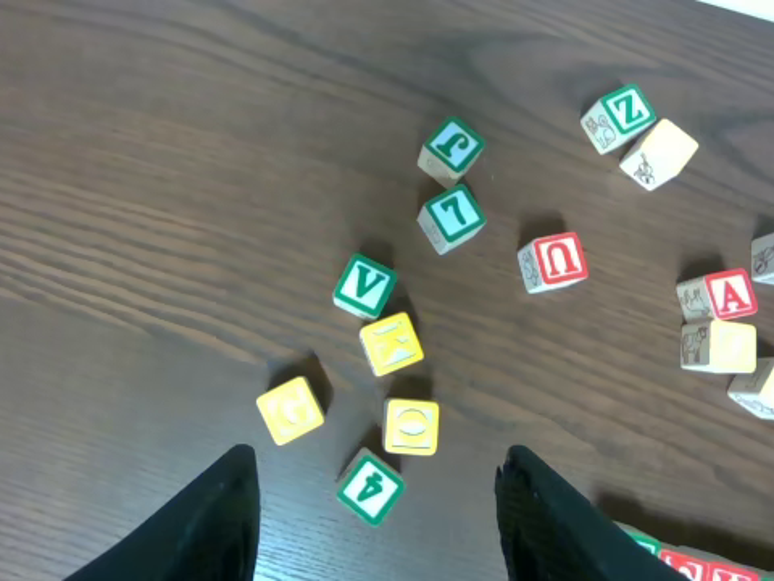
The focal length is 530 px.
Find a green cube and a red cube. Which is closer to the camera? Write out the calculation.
Green cube: pixel (371, 486), depth ≈ 29.5 cm
Red cube: pixel (557, 262), depth ≈ 32.5 cm
Depths: 29.5 < 32.5
Answer: green cube
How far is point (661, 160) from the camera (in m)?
0.341
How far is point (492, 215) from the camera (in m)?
0.358
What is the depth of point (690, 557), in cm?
29.8
